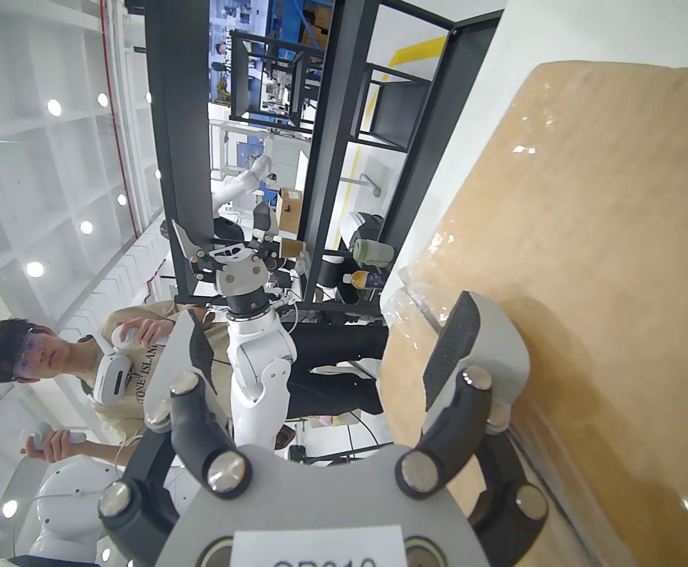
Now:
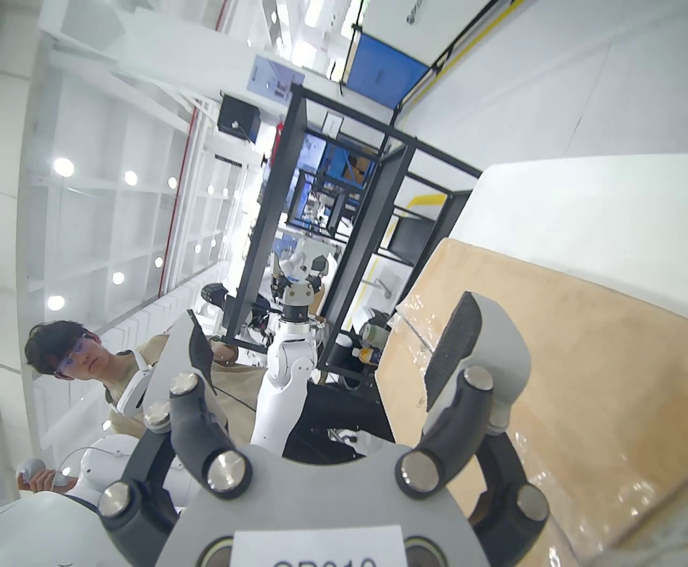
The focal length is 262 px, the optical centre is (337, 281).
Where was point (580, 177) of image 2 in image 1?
out of view
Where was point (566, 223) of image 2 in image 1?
out of view
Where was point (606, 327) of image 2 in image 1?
out of view
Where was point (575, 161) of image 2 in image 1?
out of view
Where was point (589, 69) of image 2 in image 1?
out of view
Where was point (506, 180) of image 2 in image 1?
out of view
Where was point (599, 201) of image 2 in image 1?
out of view
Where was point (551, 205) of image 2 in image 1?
out of view
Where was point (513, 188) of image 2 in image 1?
out of view
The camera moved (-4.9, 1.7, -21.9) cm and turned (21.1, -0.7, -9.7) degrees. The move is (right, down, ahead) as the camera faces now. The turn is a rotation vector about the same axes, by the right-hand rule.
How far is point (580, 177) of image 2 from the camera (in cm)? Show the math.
In image 1: out of view, so can't triangulate
Depth by eye ≈ 34.3 cm
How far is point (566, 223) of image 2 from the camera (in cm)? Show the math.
In image 1: out of view, so can't triangulate
Depth by eye ≈ 34.8 cm
